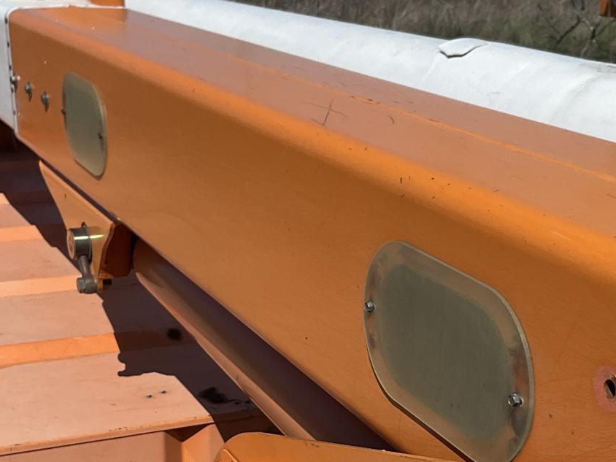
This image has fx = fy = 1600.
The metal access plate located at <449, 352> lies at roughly five feet from the camera.
